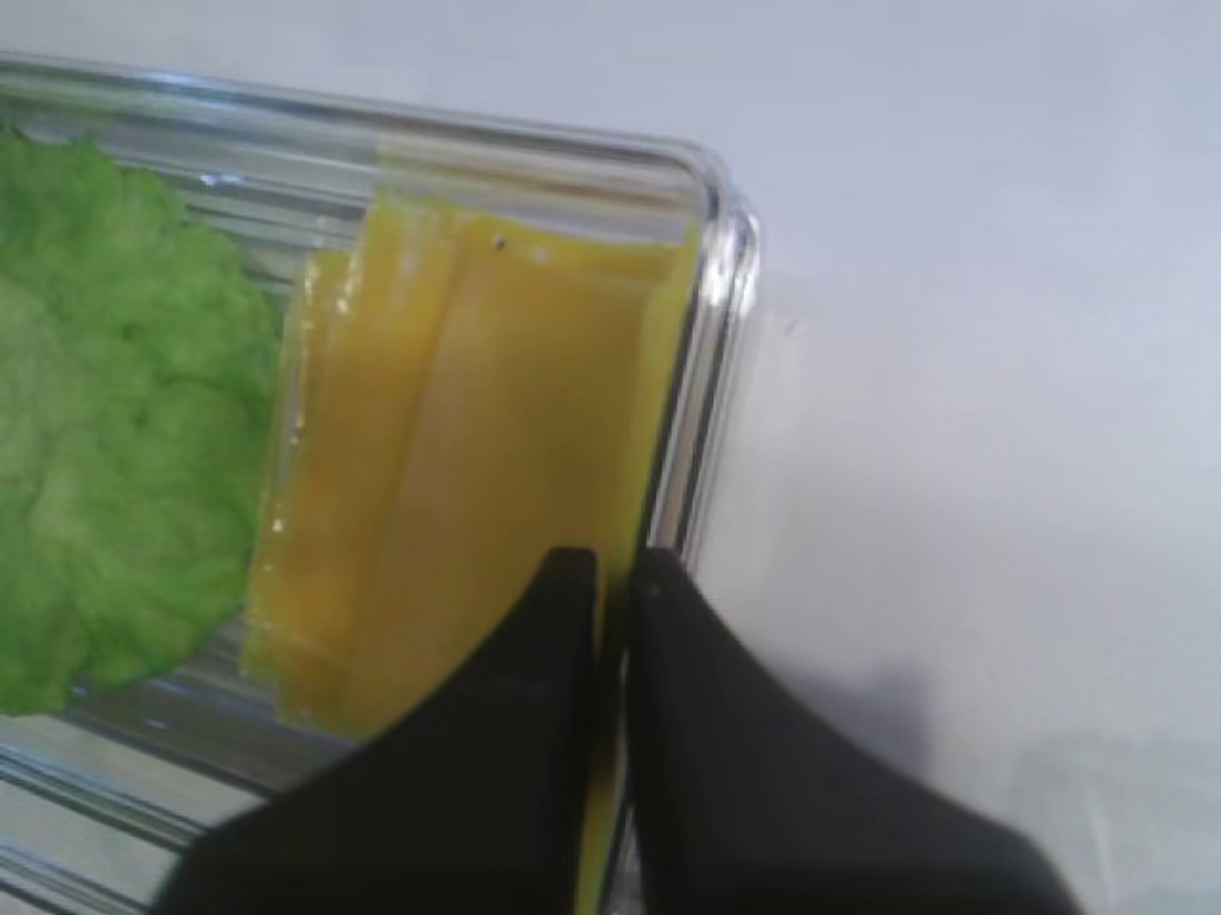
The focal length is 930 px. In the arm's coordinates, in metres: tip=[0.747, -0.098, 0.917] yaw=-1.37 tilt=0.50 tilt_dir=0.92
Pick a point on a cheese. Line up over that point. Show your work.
Cheese: pixel (479, 460)
Spot straight below the gripper: (734, 589)
Offset right in the image ≈ -0.036 m
Offset up in the image ≈ 0.027 m
Image right, in the arm's axes = (cos(yaw), sin(yaw)) = (cos(-1.37), sin(-1.37)) = (0.199, -0.980)
Image up, in the arm's axes = (-sin(yaw), cos(yaw)) = (0.980, 0.199)
Move = offset right × image right + offset up × image up = -0.036 × (0.199, -0.980) + 0.027 × (0.980, 0.199) = (0.019, 0.041) m
Goal = tip + move = (0.747, -0.098) + (0.019, 0.041) = (0.766, -0.057) m
Length of the move = √(0.019² + 0.041²) = 0.045 m
Lined up before the move (within 0.02 m)? 0.045 ≥ 0.02, so no
